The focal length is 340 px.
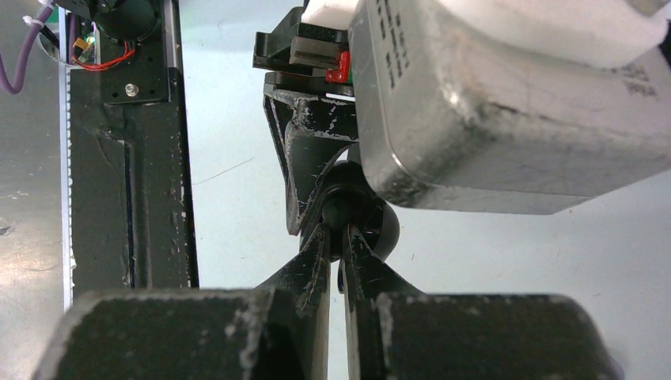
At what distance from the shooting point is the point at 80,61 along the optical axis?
38.2 centimetres

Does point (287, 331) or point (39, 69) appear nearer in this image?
point (287, 331)

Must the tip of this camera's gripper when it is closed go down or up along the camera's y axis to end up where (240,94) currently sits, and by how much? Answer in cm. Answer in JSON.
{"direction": "up", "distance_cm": 13.2}

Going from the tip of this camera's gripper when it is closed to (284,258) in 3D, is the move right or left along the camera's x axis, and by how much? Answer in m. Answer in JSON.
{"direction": "left", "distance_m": 0.060}

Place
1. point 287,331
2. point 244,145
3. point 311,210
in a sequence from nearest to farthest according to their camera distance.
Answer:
point 287,331 < point 311,210 < point 244,145

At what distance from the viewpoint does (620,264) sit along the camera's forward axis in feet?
1.379

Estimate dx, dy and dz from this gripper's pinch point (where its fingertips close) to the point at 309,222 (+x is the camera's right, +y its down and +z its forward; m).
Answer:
(-0.013, -0.002, 0.017)

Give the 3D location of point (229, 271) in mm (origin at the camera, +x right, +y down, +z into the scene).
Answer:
(-121, 88, 376)

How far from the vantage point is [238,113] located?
0.401m

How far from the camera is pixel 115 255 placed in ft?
1.188

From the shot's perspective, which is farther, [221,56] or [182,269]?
[221,56]

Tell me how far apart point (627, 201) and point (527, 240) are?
150mm

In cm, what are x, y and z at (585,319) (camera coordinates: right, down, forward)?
(2.4, 1.2, 3.3)

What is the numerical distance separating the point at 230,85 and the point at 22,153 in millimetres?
237

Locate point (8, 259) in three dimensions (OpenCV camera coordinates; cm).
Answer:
(-34.6, 7.1, 35.3)

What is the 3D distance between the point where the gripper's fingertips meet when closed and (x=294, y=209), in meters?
0.034

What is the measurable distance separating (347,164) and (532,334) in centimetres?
12.6

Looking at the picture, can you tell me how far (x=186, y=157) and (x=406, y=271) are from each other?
0.285 meters

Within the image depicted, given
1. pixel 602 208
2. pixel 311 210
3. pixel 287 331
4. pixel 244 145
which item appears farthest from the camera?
pixel 602 208

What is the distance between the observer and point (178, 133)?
1.276 feet

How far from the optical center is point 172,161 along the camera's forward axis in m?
0.384

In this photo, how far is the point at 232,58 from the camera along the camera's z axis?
409 millimetres

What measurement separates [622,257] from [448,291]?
23.2 cm

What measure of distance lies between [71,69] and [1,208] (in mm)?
169

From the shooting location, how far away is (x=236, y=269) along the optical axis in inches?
14.83

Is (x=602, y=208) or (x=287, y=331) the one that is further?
(x=602, y=208)

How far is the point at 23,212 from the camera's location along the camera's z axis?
361mm
